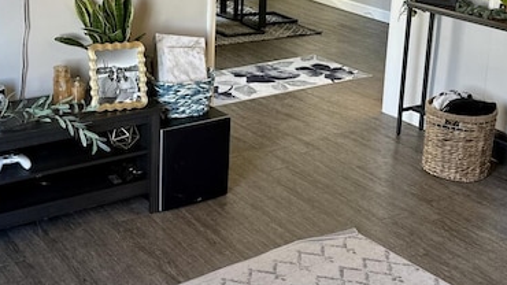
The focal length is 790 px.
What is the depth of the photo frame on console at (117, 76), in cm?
366.8
